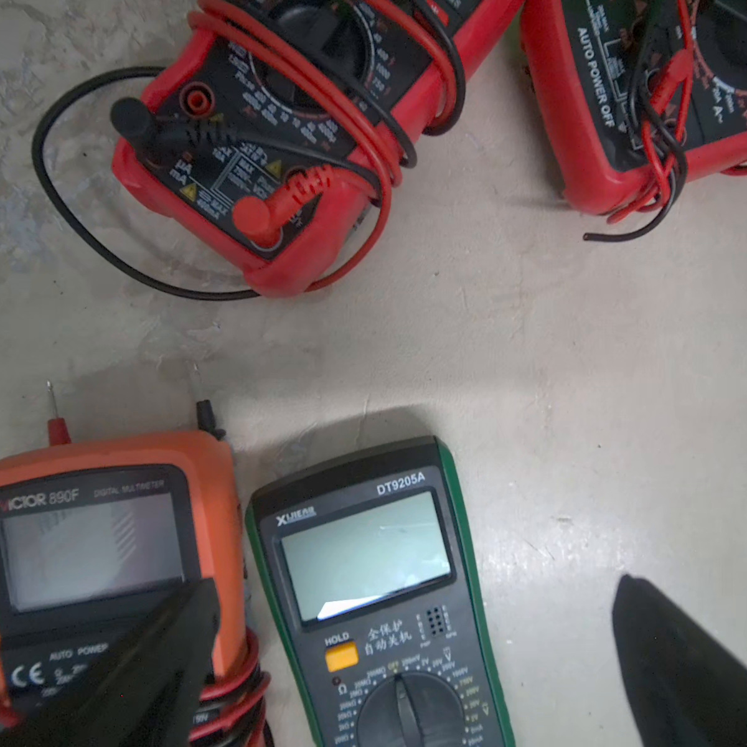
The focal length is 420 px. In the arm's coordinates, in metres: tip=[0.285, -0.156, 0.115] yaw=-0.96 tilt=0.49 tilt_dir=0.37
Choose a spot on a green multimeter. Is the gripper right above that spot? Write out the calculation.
Green multimeter: pixel (360, 530)
Spot straight below the gripper: (395, 500)
Error right in the picture ≈ -0.013 m
Error up in the picture ≈ -0.010 m
Picture right, in the arm's axes = (cos(yaw), sin(yaw)) = (cos(-0.96), sin(-0.96)) = (0.574, -0.819)
Picture up, in the arm's axes = (-sin(yaw), cos(yaw)) = (0.819, 0.574)
Move = error right * picture right + error up * picture up = -0.013 * (0.574, -0.819) + (-0.010) * (0.819, 0.574) = (-0.016, 0.005) m
Goal = tip + move = (0.285, -0.156) + (-0.016, 0.005) = (0.269, -0.151) m
Distance to move = sqrt((-0.016)^2 + 0.005^2) = 0.017 m
Lined up (within 0.02 m)? 0.017 < 0.02, so yes
